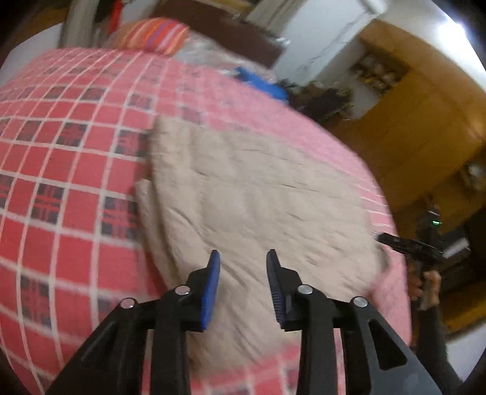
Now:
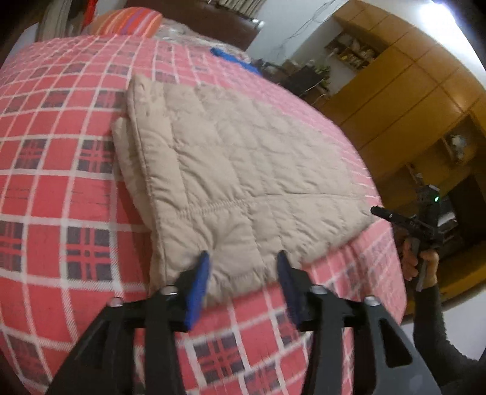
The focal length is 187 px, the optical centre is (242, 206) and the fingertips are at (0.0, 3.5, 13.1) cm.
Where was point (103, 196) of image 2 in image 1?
[131, 268]
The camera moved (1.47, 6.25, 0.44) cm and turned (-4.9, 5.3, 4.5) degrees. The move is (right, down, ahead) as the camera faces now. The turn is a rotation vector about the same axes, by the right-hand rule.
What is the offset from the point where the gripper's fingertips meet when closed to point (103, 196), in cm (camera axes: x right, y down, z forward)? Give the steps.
Same point in image 1: (131, 268)
Lens distortion: too large to triangulate
Depth ≈ 13.6 cm
Right of the camera ≈ -12.7 cm
Down from the camera ≈ -0.9 cm
Offset = (right, down, depth) − fingertips = (-12.7, -0.9, 13.6) − (0.0, 3.5, 13.1) = (-12.7, -4.4, 0.5) cm
Between the fingers? no
